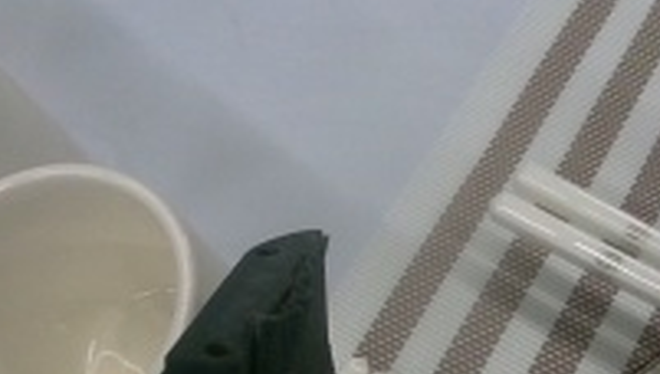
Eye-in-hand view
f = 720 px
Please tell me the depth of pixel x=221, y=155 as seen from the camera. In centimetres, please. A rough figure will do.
24 cm
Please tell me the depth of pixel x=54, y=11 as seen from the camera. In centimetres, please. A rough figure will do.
28 cm
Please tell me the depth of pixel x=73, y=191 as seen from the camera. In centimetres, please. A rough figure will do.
17 cm
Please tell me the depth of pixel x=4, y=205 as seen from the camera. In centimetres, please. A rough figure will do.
17 cm
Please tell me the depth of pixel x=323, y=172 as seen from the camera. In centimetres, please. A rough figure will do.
23 cm
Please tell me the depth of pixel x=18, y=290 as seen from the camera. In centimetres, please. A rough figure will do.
18 cm
